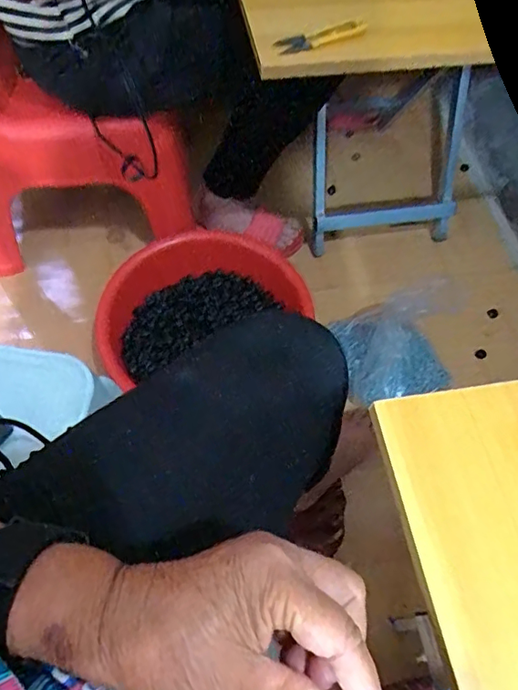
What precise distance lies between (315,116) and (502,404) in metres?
0.741

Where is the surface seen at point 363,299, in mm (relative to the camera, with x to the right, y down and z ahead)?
(207, -89, 1030)

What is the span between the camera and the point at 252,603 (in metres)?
0.222

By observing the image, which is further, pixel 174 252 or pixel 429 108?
pixel 429 108

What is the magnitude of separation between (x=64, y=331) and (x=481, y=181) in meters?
0.957

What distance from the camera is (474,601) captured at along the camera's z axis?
31.5cm

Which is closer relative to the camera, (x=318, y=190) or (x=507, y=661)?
(x=507, y=661)

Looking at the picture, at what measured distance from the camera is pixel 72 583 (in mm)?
230

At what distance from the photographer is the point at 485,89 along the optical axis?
1.128m

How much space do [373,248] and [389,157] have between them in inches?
11.81

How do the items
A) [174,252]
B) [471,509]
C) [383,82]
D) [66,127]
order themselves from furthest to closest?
1. [383,82]
2. [174,252]
3. [66,127]
4. [471,509]

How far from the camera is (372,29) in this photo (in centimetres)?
59.5

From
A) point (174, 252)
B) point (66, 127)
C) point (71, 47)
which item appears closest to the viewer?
point (71, 47)

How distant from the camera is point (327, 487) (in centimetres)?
81.4

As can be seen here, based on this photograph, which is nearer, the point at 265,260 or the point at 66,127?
the point at 66,127

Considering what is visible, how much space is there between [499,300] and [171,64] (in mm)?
740

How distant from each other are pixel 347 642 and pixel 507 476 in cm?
18.7

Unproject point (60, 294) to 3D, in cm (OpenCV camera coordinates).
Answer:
(-38.6, -9.9, 101.3)

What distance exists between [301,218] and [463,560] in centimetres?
83.2

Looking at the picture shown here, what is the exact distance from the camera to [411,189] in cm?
125.5

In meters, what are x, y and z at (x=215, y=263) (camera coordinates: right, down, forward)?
(-0.079, -0.149, 0.951)

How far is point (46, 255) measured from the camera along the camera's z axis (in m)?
1.016

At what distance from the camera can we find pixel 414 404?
374 mm
